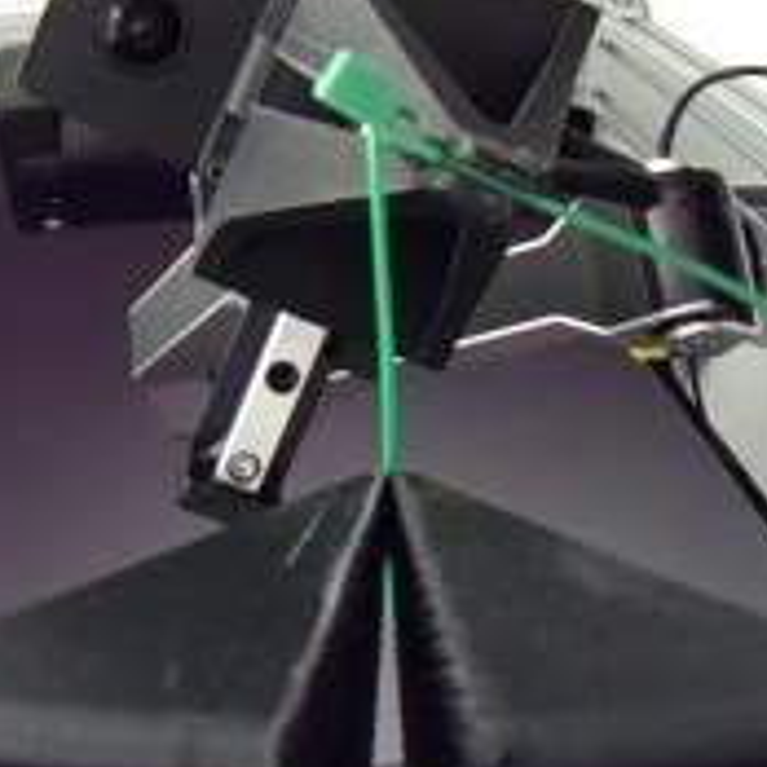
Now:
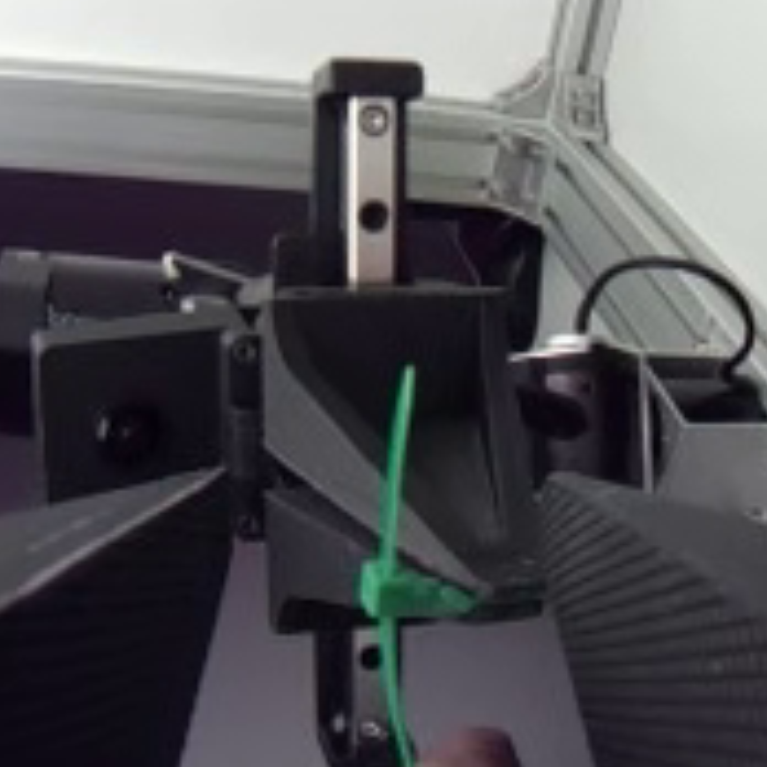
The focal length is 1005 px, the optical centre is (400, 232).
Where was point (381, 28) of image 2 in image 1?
out of view
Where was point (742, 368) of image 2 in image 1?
out of view
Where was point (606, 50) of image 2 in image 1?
out of view
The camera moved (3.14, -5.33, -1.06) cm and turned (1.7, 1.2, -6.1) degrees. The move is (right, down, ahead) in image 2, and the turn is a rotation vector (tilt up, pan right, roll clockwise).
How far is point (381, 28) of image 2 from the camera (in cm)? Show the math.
In image 1: out of view, so can't triangulate
Estimated depth ≈ 78.5 cm
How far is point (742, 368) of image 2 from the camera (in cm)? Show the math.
In image 1: out of view, so can't triangulate
Estimated depth ≈ 49.7 cm
